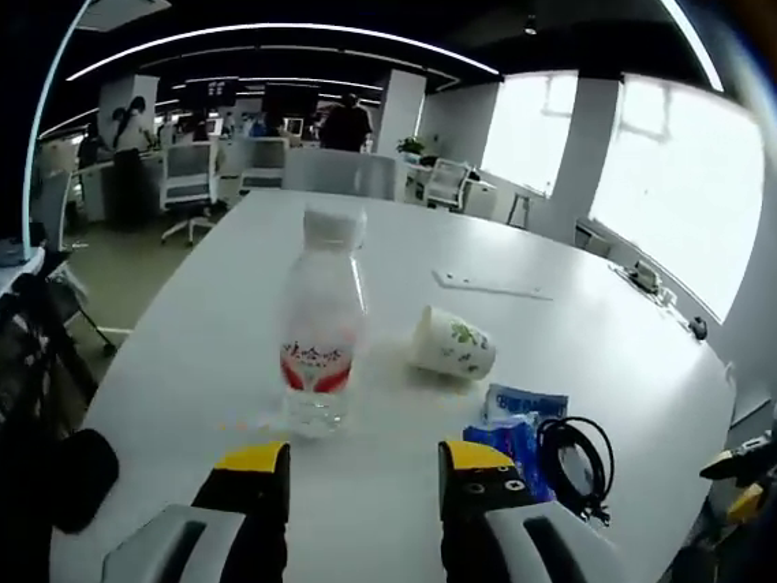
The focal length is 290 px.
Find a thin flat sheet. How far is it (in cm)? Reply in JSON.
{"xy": [489, 284], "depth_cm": 51.5}
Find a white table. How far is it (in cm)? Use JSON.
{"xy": [227, 307], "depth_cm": 33.1}
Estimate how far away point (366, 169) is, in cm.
97.5
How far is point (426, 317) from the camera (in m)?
0.291
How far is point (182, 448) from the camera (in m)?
0.178
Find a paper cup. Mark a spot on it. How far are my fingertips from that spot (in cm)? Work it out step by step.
Where the fingertips would meet: at (359, 429), depth ≈ 12.4 cm
Paper cup: at (454, 344), depth ≈ 26.5 cm
Forward = object depth - fingertip depth = 26.5 - 12.4 = 14.1 cm
Right of the fingertips ≈ 8.7 cm
Down from the fingertips ≈ -2.5 cm
Distance = sqrt(forward^2 + right^2 + down^2) = sqrt(14.1^2 + 8.7^2 + (-2.5)^2) = 16.8 cm
